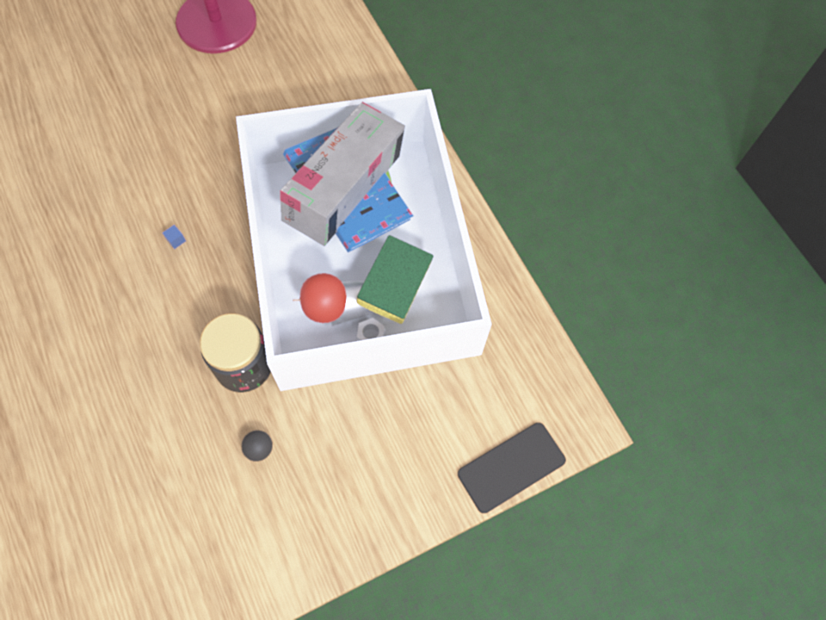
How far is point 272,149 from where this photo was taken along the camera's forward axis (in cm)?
118.0

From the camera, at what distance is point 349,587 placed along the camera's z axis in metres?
0.96

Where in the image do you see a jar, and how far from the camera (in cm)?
(235, 352), 97.2 cm

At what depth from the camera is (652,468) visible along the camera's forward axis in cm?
192.4

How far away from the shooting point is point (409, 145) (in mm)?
1234

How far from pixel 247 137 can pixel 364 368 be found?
16.01 inches

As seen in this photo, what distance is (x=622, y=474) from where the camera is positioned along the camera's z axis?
1.92 meters

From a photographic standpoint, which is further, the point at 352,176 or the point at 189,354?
the point at 189,354

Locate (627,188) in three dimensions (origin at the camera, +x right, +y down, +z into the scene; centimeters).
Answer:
(66.4, -37.7, 226.5)

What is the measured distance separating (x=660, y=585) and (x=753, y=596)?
22.9 centimetres

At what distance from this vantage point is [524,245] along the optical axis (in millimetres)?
2176

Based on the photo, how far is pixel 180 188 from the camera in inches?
46.98

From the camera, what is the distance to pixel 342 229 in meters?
1.05

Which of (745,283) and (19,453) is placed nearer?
(19,453)

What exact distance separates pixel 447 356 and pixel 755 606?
1260 millimetres

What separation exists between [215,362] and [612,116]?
5.939 feet

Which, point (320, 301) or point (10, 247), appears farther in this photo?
point (10, 247)

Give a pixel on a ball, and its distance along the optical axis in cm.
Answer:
(256,445), 98.8 cm

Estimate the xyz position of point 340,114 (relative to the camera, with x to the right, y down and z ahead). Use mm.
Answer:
(-113, -303, 1133)
